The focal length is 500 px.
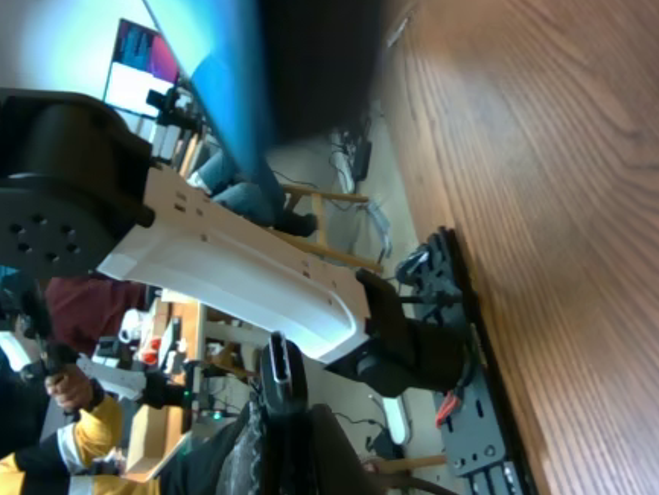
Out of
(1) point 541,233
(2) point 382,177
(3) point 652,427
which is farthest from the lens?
(2) point 382,177

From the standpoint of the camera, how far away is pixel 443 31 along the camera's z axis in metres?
0.693

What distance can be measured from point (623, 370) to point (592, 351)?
0.028m

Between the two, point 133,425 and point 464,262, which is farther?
point 133,425

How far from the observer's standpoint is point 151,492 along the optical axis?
131.7 centimetres

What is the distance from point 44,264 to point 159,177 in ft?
0.258

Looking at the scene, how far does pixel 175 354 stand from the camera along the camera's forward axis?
1605 millimetres

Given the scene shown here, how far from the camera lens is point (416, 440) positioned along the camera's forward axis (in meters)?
1.718

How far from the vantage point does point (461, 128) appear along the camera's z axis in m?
0.602

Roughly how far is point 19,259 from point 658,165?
0.434 m

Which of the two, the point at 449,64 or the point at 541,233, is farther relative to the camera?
the point at 449,64

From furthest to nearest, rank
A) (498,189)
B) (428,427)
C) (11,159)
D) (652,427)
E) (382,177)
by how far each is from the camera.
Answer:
1. (382,177)
2. (428,427)
3. (498,189)
4. (652,427)
5. (11,159)

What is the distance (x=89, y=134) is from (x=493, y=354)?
390 mm

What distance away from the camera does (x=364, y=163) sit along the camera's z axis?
2.370 m

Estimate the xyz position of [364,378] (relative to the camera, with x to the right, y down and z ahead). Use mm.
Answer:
(28, 104, 396)

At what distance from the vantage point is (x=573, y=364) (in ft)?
1.309

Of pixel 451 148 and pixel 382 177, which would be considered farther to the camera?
pixel 382 177

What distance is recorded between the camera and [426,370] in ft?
1.366

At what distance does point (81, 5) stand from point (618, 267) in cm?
378.3

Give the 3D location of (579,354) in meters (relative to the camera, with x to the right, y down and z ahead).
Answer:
(0.196, 0.084, 0.397)

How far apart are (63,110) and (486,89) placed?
0.470 metres

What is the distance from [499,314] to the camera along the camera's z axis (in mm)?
480

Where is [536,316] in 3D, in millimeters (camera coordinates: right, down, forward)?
(181, 60, 443)
